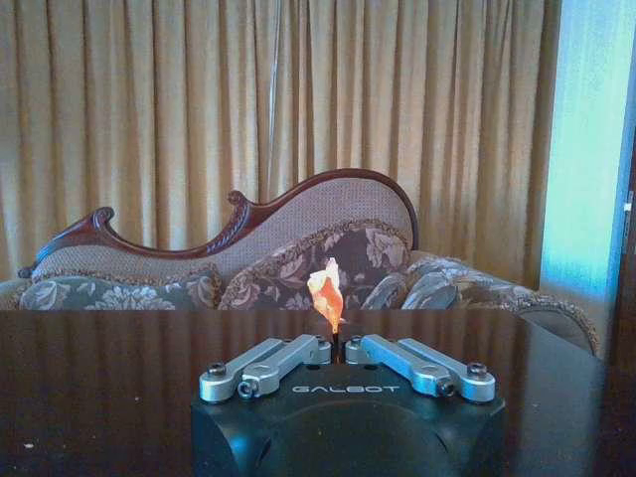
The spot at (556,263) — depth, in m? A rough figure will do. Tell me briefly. It's 1.8 m away.
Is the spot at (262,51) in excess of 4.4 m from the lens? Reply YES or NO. NO
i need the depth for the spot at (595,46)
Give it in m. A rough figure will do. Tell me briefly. The depth is 1.6 m.
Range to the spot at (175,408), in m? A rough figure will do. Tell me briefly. Approximately 0.3 m.
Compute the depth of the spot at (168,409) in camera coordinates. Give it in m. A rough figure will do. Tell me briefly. The spot at (168,409) sits about 0.3 m away.
